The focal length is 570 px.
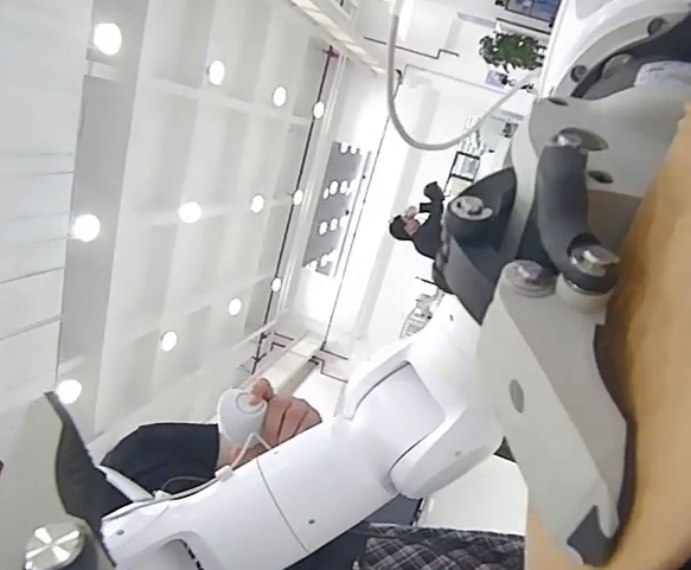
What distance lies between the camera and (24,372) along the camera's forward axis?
4.527 meters

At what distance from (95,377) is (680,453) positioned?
551.2 cm

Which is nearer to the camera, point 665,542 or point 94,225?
point 665,542

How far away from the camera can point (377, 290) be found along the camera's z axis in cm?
677.7

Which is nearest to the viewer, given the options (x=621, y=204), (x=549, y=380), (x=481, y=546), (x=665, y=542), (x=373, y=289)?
(x=665, y=542)

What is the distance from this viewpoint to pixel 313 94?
6956mm

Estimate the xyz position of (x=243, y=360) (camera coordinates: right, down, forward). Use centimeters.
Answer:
(-131.4, 95.2, 695.8)

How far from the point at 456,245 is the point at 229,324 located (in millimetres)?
6632

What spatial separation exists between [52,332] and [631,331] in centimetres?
517.7

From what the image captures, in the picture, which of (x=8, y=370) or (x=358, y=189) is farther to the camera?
(x=358, y=189)

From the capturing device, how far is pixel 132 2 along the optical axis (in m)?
4.586

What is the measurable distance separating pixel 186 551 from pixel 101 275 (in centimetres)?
484.1

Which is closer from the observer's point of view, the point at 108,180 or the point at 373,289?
the point at 108,180

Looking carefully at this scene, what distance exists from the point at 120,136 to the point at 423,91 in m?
3.301

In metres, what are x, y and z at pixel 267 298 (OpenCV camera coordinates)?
(-1.029, 0.194, 7.081)

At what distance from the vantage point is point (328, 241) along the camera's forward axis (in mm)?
7008

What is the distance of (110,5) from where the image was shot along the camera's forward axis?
4551mm

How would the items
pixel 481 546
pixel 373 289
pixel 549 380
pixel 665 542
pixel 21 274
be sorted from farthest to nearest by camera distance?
pixel 373 289 → pixel 21 274 → pixel 481 546 → pixel 549 380 → pixel 665 542

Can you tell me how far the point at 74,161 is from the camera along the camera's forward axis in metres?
4.409

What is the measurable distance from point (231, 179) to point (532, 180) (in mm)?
6123

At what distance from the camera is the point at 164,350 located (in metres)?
5.776

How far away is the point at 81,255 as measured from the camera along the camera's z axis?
4.807 metres

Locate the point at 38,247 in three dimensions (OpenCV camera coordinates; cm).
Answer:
(-231.8, -26.5, 437.4)
